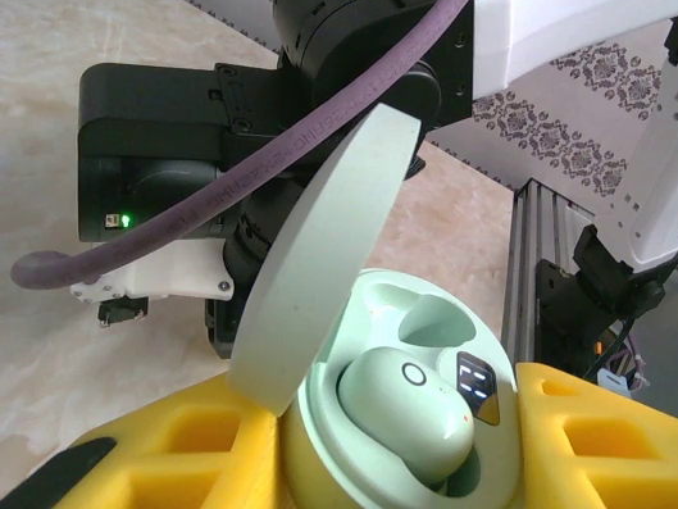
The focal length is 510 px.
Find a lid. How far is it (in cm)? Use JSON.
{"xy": [314, 262], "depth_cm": 6.8}
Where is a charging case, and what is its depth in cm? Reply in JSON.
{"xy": [317, 310], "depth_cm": 6.8}
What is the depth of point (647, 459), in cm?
6.1
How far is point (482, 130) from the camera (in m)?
0.798
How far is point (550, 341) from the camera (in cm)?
52.5
